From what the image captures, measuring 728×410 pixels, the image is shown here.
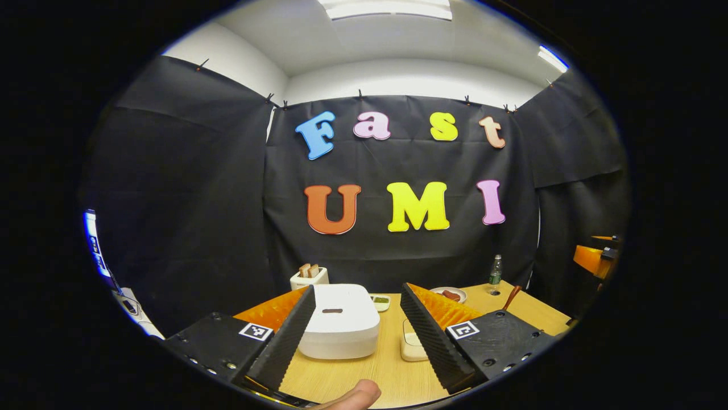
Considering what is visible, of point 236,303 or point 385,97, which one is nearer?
point 236,303

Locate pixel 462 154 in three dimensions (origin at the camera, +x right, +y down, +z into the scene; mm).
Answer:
(565, -342, 874)

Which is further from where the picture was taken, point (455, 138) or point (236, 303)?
point (455, 138)

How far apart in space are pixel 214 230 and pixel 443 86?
1.77 metres

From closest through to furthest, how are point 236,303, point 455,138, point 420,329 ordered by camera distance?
point 420,329
point 236,303
point 455,138

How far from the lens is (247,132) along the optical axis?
78.5 cm

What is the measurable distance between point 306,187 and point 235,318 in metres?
0.92

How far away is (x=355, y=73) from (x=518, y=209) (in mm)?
1632

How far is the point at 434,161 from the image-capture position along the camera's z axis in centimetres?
89.7

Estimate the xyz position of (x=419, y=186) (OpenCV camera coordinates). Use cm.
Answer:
(29.3, -12.6, 89.9)

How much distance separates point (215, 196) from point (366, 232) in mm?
768

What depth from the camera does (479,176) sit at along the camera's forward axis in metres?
0.85

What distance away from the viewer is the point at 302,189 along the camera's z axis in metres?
0.94

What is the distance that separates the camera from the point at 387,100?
954mm

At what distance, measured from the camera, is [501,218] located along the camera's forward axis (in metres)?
0.80

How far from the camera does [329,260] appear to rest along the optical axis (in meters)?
0.87

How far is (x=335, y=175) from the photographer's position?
0.94 m

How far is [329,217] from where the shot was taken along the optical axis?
90.6 centimetres

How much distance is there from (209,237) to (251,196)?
334 mm

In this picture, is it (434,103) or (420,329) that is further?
(434,103)

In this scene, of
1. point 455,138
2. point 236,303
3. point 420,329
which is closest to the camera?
point 420,329

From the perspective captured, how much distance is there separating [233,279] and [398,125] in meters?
1.28

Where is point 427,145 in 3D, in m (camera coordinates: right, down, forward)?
(0.357, -0.391, 0.903)
